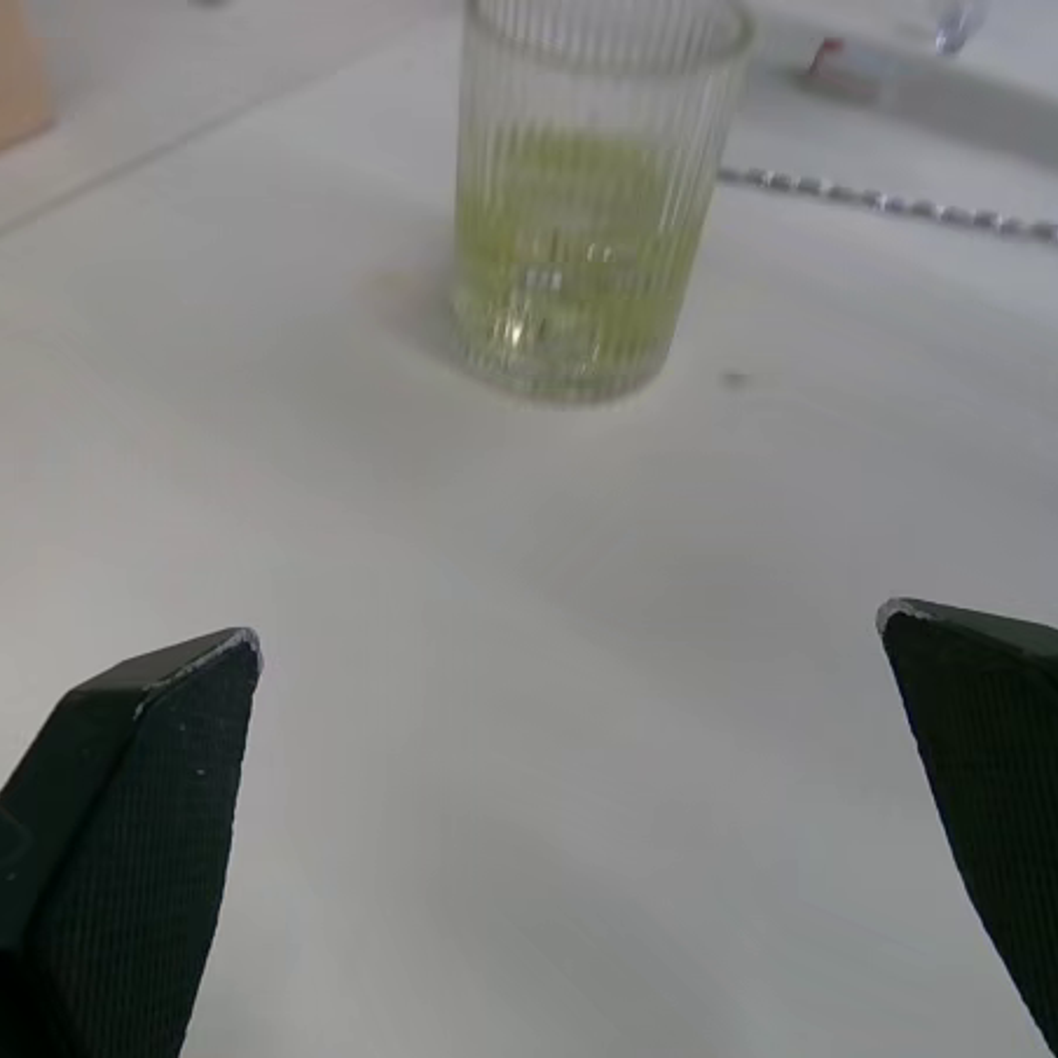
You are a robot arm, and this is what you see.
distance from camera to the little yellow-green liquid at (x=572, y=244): 24.0 cm
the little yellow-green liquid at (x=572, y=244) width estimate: 6.4 cm
